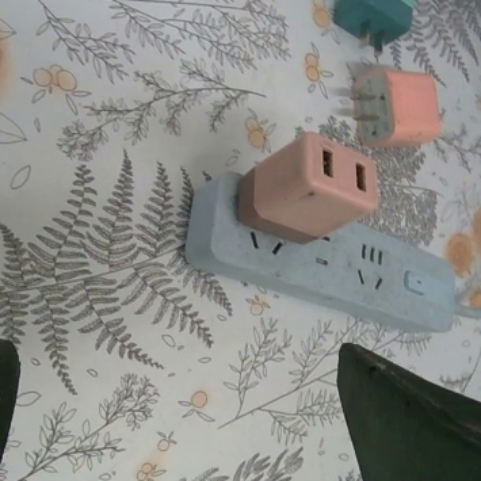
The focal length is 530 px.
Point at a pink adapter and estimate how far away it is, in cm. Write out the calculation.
Pixel: (316, 186)
Edges: (243, 222), (368, 157)
Size in pixels = sqrt((368 - 243)**2 + (222 - 157)**2) = 141 px
True size ~ 5.8 cm
Depth = focal length * true size / size in pixels = 530 * 5.8 / 141 = 21.8 cm
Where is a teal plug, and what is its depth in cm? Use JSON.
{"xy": [373, 10], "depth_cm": 30.2}
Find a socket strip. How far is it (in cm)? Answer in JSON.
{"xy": [361, 271], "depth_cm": 27.7}
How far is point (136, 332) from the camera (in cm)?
24.6
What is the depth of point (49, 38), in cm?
23.3
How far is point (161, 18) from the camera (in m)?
0.262
